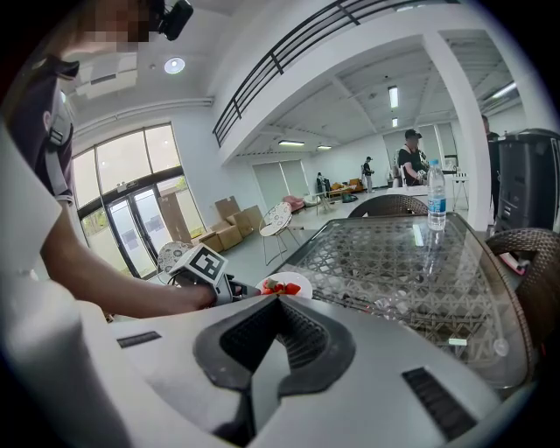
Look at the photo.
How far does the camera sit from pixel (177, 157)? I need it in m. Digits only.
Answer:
2.98
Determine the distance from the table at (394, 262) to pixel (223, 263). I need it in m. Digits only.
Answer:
0.39
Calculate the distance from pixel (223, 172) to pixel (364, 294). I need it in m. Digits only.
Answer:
4.43
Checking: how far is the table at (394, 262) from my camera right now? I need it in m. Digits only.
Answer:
0.27
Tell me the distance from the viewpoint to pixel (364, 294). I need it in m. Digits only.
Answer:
0.23
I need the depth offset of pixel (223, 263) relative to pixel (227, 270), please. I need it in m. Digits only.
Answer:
-1.70
